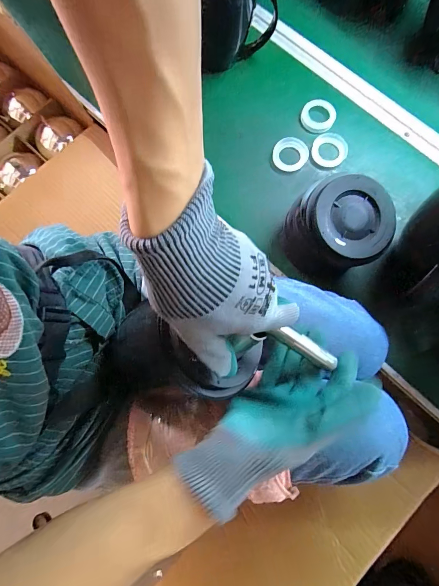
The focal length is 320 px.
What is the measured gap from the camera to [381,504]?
427mm

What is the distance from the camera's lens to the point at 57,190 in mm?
594

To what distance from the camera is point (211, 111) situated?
0.60m

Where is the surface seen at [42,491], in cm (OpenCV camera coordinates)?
(-20.5, 22.9, 36.8)

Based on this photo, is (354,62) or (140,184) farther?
(354,62)

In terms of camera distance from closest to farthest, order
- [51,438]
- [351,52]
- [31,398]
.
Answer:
[31,398] < [51,438] < [351,52]

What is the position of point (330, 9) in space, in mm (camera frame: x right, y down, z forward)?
(233, -591, 665)

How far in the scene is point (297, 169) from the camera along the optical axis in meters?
0.55

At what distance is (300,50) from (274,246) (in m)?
0.39

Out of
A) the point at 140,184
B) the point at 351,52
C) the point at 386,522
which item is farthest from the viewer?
the point at 351,52

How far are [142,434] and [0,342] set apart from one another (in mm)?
206

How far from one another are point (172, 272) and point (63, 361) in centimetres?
24.6

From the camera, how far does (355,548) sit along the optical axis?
410mm

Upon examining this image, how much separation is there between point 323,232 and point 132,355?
0.945 feet

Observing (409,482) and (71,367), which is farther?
(409,482)

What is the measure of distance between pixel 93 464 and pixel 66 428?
5.8 cm

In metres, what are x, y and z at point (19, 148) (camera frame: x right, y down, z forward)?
(-0.398, -0.287, 0.632)

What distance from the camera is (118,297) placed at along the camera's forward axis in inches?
16.22

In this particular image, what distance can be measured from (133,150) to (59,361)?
292 mm

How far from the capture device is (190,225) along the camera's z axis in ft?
0.54

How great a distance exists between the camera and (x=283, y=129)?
1.855ft

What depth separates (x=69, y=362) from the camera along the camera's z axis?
0.36 metres

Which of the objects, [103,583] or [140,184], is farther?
[103,583]
